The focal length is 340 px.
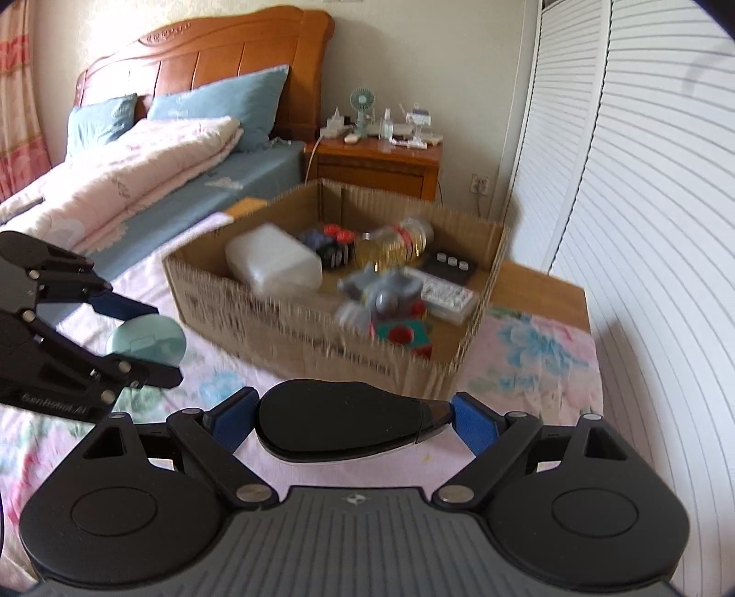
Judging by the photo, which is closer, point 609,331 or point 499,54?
point 609,331

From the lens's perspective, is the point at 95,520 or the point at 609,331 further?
the point at 609,331

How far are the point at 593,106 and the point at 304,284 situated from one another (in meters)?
0.679

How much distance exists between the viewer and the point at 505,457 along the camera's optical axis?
0.067 meters

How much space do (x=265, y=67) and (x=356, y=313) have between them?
138.0cm

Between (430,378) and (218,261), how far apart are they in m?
0.237

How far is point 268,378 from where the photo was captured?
263 mm

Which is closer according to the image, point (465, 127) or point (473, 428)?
point (473, 428)

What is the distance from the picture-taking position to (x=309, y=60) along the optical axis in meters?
1.054

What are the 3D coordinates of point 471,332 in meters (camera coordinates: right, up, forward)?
(0.072, -0.011, 0.203)

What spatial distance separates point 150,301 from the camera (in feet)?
1.094

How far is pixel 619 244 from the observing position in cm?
40.7

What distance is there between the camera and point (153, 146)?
2.761ft

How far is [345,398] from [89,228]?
0.794 m

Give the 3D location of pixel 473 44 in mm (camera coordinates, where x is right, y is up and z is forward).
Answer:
(481, 1092, 999)

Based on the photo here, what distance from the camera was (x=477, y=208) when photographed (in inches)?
57.68

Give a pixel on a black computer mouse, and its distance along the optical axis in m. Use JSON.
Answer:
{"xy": [345, 425], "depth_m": 0.121}

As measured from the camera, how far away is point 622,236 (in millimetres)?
400
